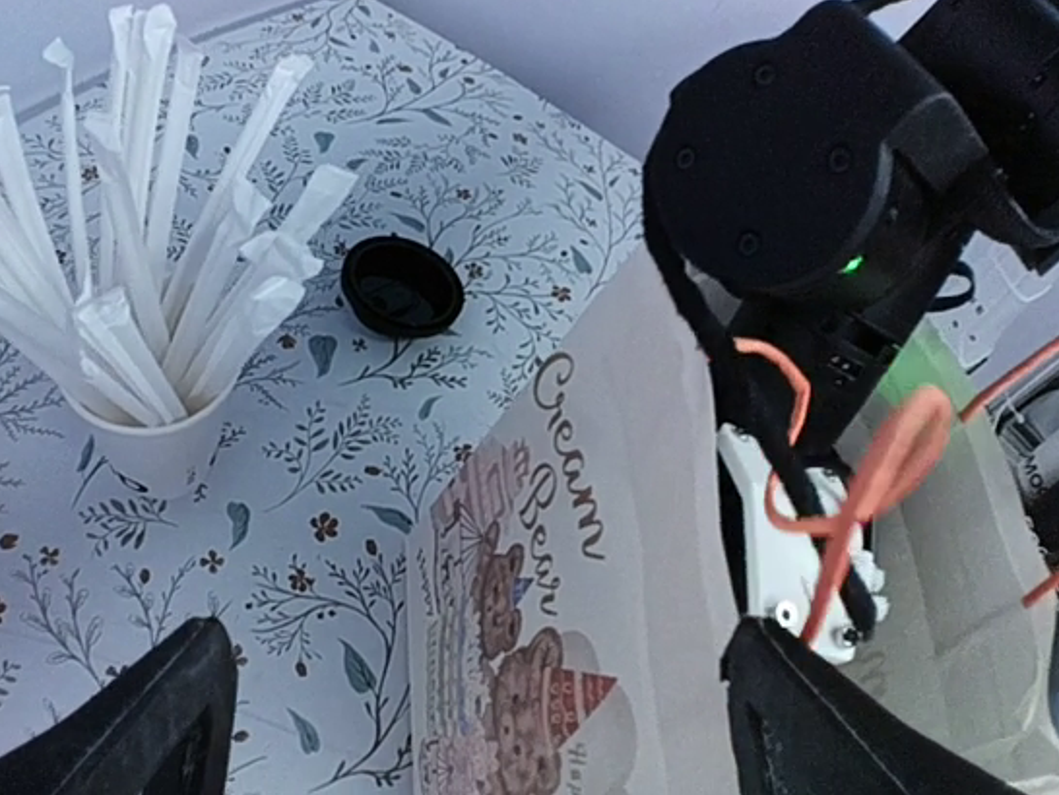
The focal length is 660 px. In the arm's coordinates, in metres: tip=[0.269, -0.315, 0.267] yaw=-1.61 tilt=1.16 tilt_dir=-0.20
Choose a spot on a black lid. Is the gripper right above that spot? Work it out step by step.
Black lid: at (400, 287)
Going straight down, the gripper lands at: (307, 736)
Offset right in the picture ≈ 0.028 m
Offset up in the picture ≈ 0.308 m
Picture right, in the arm's axes = (cos(yaw), sin(yaw)) = (cos(-1.61), sin(-1.61)) = (-0.039, -0.999)
Picture up, in the arm's axes = (-sin(yaw), cos(yaw)) = (0.999, -0.039)
Move = offset right × picture right + offset up × picture up = 0.028 × (-0.039, -0.999) + 0.308 × (0.999, -0.039) = (0.307, -0.040) m
New position = tip + move = (0.269, -0.315) + (0.307, -0.040) = (0.576, -0.355) m
Distance to move = √(0.307² + (-0.040)²) = 0.310 m
Lined up (within 0.02 m)? 0.310 ≥ 0.02, so no
